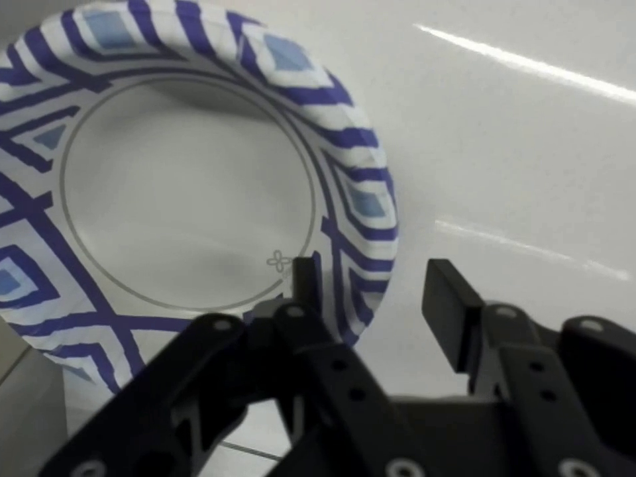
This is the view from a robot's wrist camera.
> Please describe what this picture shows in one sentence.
The picture shows a round white disposable bowl with a blue and purple geometric pattern on a glossy white surface, with black gripper fingers in the foreground.
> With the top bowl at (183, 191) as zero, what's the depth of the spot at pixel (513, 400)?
Approx. -10.0 cm.
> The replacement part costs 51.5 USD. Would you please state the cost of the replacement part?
The replacement part costs 51.5 USD.
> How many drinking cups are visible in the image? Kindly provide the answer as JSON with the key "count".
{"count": 0}
